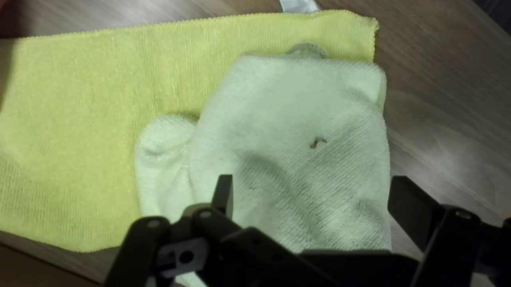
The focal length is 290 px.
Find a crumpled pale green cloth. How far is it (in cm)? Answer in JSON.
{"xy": [279, 100], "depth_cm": 19.0}
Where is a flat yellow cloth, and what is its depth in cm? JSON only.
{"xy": [80, 120], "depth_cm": 21.0}
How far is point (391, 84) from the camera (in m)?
0.23
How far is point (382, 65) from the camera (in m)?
0.22
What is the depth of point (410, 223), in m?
0.14
